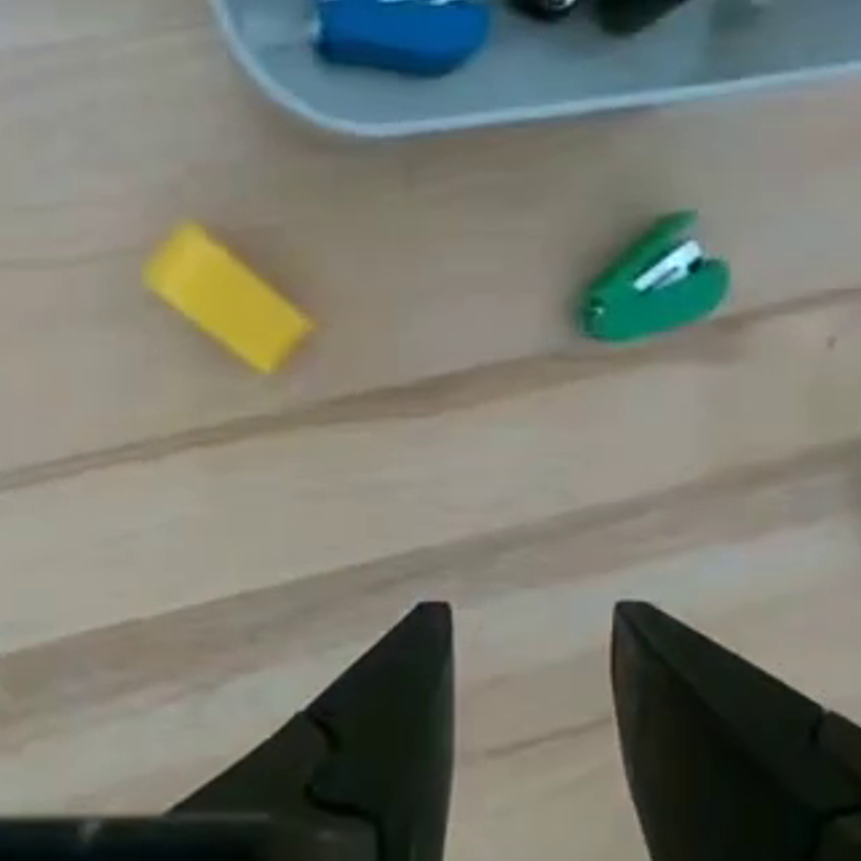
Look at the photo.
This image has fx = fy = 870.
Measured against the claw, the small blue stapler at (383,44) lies left.
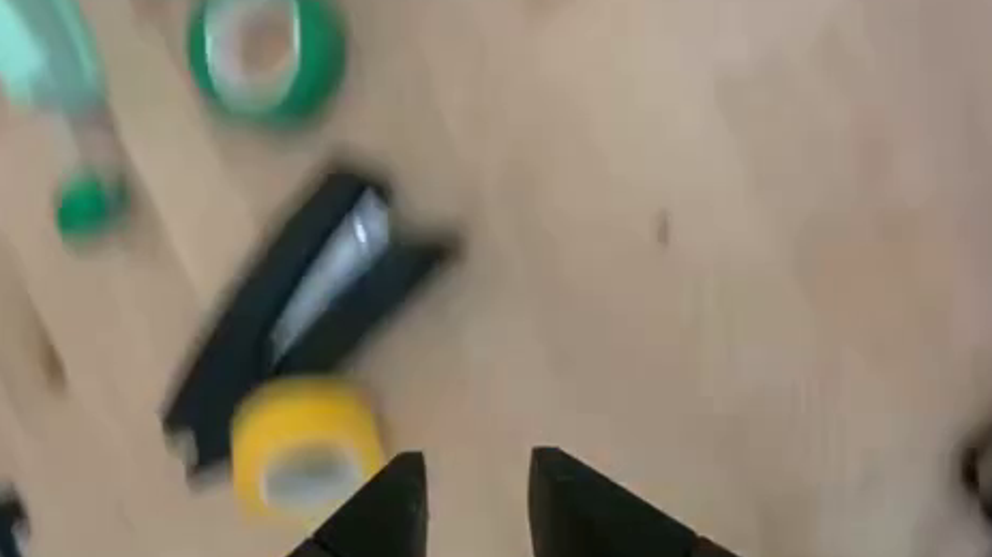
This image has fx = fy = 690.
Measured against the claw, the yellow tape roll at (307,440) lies left.
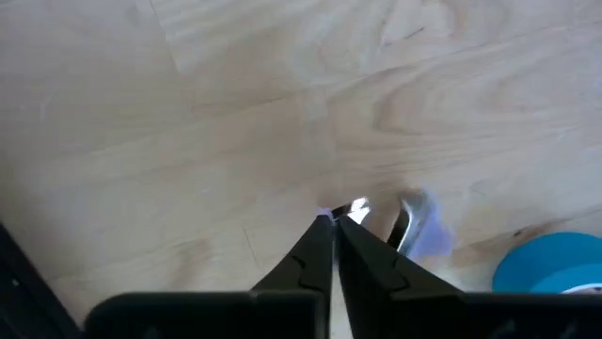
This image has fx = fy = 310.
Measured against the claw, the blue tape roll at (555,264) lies right.
